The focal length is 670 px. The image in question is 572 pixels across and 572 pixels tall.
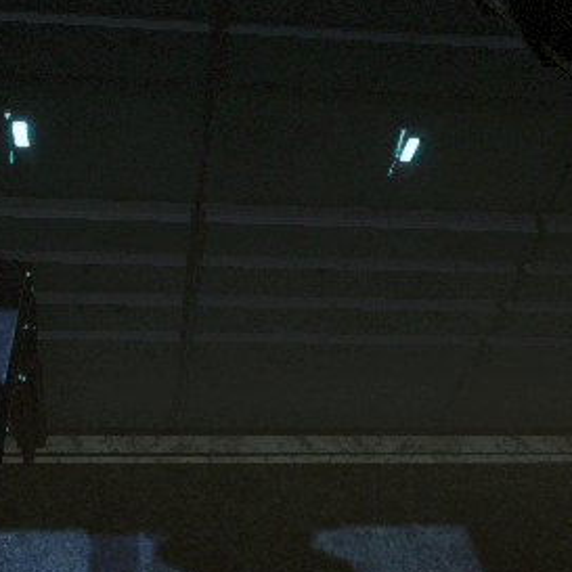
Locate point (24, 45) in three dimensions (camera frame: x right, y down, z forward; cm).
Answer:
(-352, -325, 843)

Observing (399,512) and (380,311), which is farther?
(399,512)

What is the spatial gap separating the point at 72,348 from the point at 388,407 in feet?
23.3

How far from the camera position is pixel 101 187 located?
409 inches

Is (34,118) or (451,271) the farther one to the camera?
(451,271)

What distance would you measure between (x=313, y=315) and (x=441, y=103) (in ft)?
14.6

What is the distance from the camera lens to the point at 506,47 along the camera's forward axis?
387 inches

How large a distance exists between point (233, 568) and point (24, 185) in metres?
8.00

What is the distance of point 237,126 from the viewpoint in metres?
10.1

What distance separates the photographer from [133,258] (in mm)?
11273

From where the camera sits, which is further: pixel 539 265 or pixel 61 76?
pixel 539 265

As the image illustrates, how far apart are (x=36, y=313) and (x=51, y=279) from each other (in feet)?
2.86

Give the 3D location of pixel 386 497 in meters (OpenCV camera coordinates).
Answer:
(1.98, 4.34, 14.65)

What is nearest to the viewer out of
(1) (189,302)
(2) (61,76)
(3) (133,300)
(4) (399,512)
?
(2) (61,76)

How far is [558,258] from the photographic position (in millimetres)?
12850

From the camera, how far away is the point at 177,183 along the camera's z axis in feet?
34.7

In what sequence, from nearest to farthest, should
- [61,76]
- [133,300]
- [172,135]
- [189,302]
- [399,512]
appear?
[61,76] → [172,135] → [133,300] → [189,302] → [399,512]

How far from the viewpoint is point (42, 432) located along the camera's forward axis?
13481 millimetres

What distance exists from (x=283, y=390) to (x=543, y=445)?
20.8 feet

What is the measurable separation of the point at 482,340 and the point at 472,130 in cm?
508

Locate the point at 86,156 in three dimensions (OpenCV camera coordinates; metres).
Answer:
(-3.09, -2.03, 9.95)

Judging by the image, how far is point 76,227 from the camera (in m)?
10.5

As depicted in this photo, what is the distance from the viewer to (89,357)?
12.6 meters
